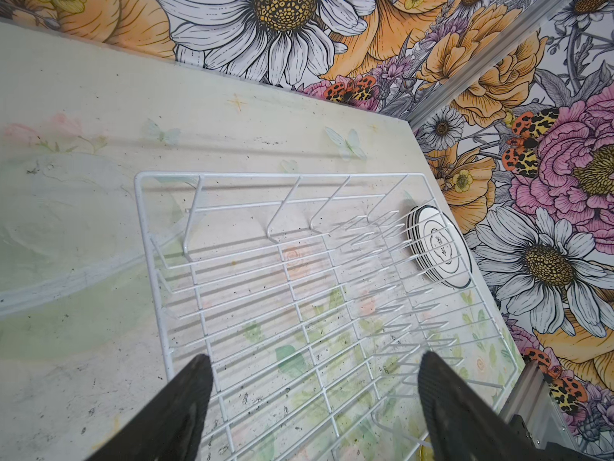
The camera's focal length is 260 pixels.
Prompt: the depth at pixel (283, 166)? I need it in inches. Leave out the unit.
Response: 17.5

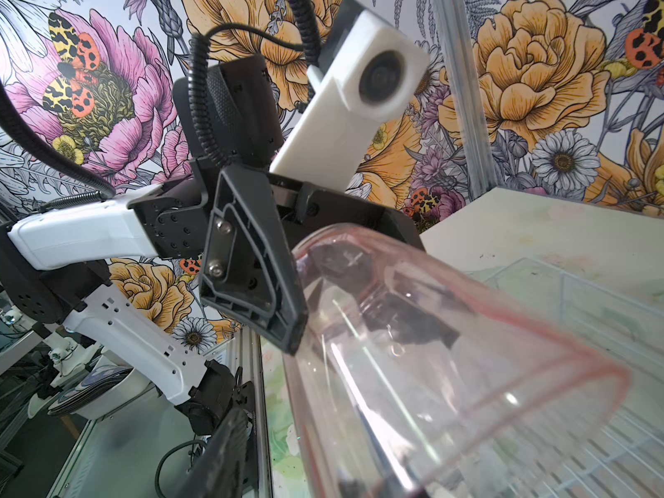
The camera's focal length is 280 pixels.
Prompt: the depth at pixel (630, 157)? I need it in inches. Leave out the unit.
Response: 20.5

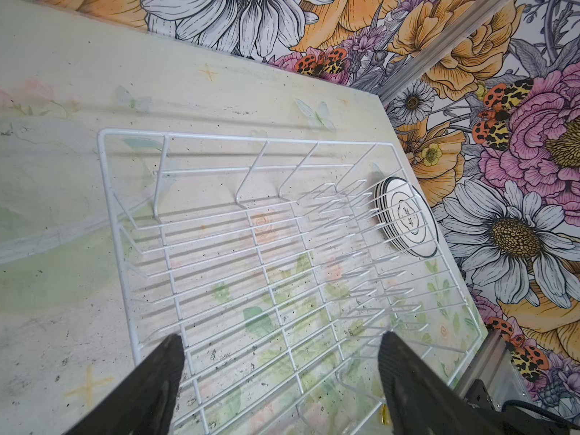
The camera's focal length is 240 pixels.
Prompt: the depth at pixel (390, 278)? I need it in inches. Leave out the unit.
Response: 19.9

